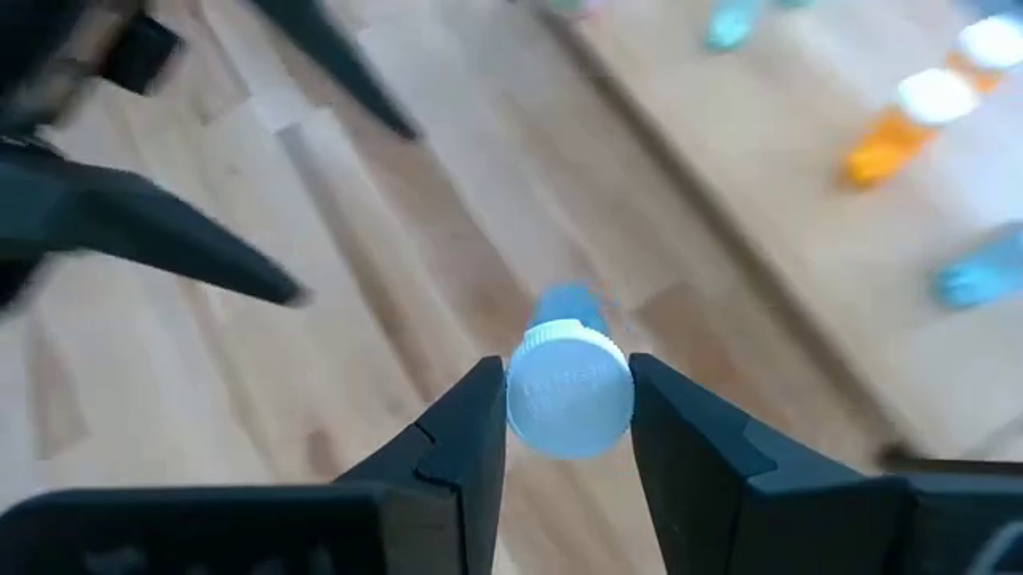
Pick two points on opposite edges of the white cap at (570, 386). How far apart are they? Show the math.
Actual size ~ 2.7 cm
Edges: (570, 320), (570, 457)
Size in the image = 457 - 320 = 137 px
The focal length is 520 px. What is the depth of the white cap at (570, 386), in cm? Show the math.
Distance from the camera = focal length * actual size / size in the image = 520 * 2.7 / 137 = 10.2 cm
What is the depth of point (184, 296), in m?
0.337
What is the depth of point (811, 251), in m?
0.267
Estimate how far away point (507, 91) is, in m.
0.369
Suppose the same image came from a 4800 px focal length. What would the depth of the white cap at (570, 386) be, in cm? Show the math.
Distance from the camera = focal length * actual size / size in the image = 4800 * 2.7 / 137 = 94.6 cm
